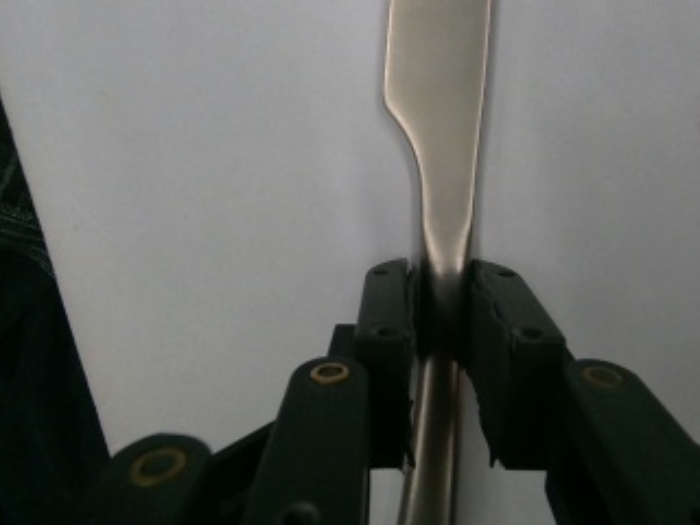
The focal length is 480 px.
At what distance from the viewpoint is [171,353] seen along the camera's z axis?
0.11 metres

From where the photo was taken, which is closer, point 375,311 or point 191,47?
point 375,311

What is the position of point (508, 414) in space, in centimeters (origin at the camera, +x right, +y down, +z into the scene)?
(2.4, 2.3, 7.0)

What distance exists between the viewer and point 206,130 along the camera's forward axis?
10.6 cm

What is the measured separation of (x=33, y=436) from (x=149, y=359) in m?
0.12

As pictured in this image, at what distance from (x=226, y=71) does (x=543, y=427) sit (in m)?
0.09

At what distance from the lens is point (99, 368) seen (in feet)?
0.38

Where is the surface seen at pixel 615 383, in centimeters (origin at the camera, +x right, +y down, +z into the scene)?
(3.7, 1.7, 6.2)

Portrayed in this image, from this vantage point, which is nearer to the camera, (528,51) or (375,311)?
(375,311)

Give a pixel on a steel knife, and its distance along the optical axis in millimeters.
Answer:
(436, 108), 83 millimeters

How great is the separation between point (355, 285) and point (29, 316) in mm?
156

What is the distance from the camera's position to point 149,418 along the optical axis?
0.382 ft

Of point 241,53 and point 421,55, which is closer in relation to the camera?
point 421,55

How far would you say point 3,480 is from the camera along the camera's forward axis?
0.20 meters

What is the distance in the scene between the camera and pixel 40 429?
194mm

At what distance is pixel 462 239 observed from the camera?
0.285ft

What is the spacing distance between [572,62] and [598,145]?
0.02m

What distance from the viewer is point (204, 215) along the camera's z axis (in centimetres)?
10.8
